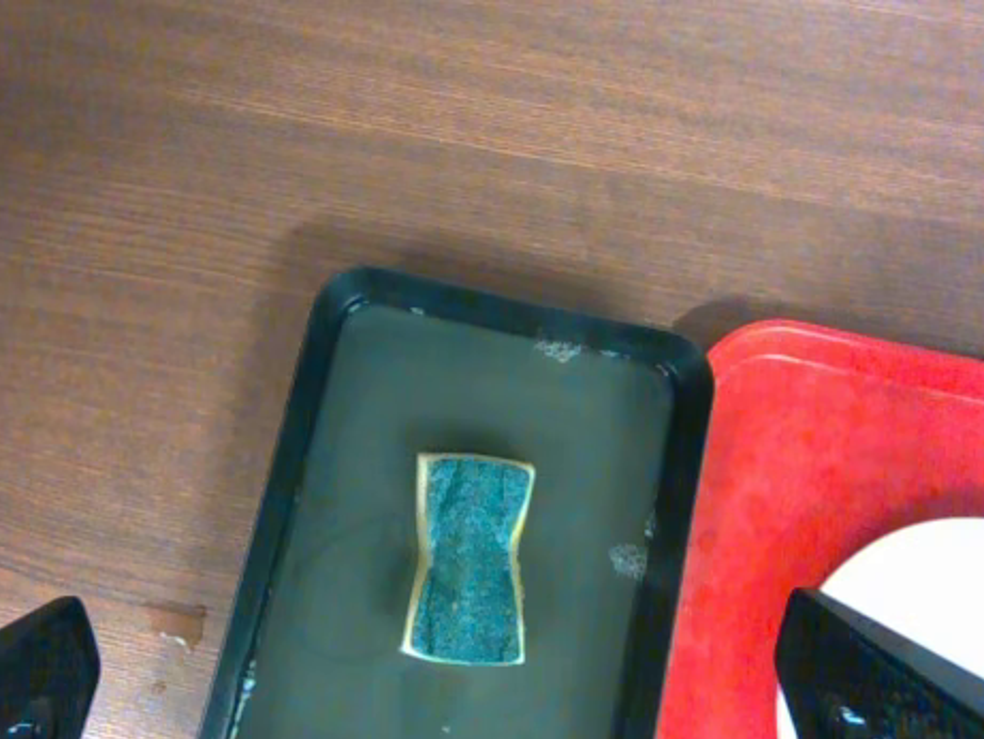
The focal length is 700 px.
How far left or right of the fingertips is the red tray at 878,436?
222 millimeters to the right.

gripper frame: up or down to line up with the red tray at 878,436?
Down.

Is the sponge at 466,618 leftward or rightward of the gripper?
Right.

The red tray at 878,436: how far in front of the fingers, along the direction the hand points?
Approximately 232 millimeters.

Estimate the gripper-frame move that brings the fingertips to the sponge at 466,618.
12 millimeters to the right, 155 millimeters down and 159 millimeters forward.

